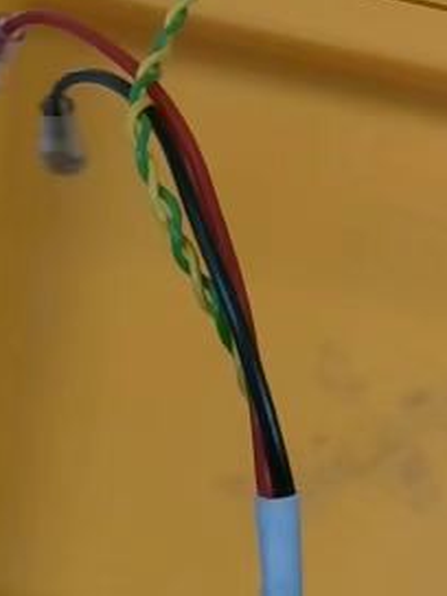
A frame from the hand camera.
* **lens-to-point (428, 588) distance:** 13.2 inches.
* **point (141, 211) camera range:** 12.1 inches.
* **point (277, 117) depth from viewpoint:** 11.6 inches.
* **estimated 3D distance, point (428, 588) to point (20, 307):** 7.4 inches.
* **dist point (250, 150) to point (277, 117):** 0.6 inches.
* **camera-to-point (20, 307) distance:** 12.6 inches.
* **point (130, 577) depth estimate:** 13.5 inches.
